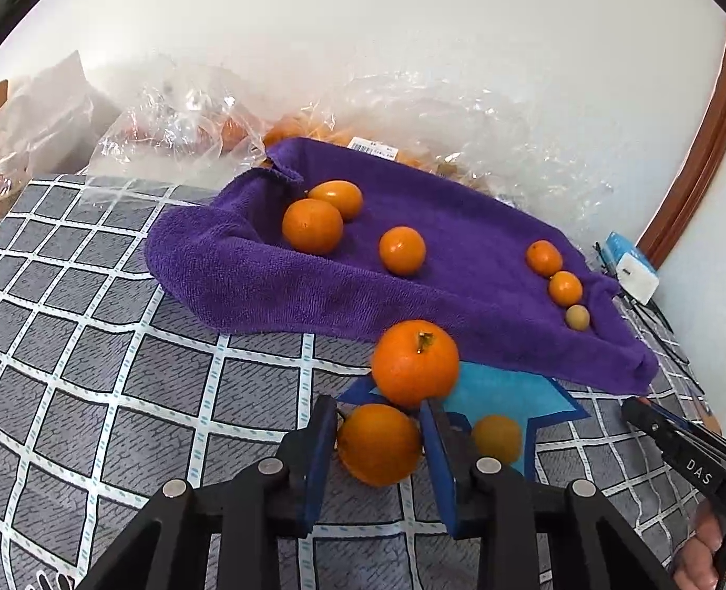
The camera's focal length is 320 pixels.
- Please tell me the depth of the point at (300, 488) as seen from the camera.
a: 33 millimeters
b: 68 millimeters
- b
- If you stretched a string from the point at (262, 385) straight to the point at (157, 352), how long would it be?
a: 32 millimeters
b: 54 millimeters
c: 20 millimeters
d: 89 millimeters
- b
- camera to the point at (262, 385) distance pls
a: 65 millimeters
b: 15 millimeters
c: 136 millimeters
d: 31 millimeters
- c
- Does the point at (153, 503) appear deeper in the image than the point at (157, 352)?
a: Yes
b: No
- b
- Measure the straight-line distance from the point at (379, 311) to the point at (300, 488).
a: 433 millimeters
b: 102 millimeters
c: 893 millimeters
d: 210 millimeters
- b
- From the camera's point of view, which is nearer: the point at (260, 379) or the point at (350, 144)?
a: the point at (350, 144)
b: the point at (260, 379)
- b
